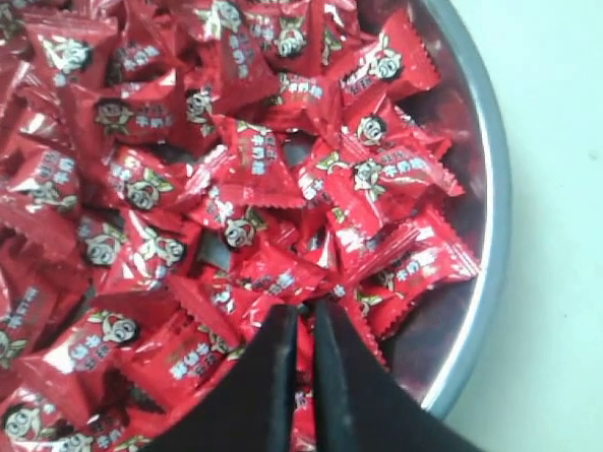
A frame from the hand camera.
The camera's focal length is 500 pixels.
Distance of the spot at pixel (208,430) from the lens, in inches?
Its depth is about 2.7 inches.
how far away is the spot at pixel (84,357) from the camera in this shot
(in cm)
Close to 16.1 centimetres.
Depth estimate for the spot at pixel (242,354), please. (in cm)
9.2 centimetres or so.
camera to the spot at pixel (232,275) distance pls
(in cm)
It's about 17.3 centimetres away.
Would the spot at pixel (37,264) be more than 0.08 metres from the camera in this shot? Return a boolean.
True
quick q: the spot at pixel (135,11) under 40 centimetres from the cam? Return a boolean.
True
